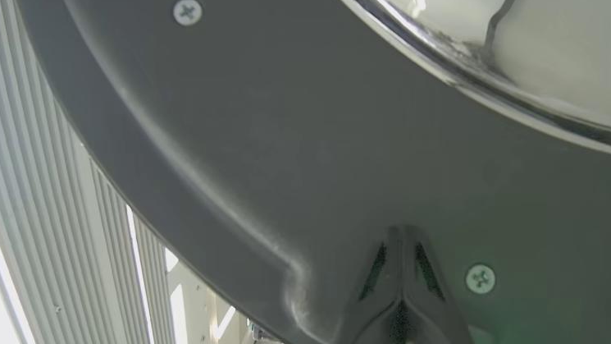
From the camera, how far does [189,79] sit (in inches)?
5.02

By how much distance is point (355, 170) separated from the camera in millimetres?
114

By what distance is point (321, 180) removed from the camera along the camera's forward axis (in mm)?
115

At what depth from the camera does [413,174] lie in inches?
4.38

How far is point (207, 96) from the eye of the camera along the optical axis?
0.126m

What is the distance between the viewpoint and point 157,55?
0.130 meters

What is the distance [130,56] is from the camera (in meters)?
0.132
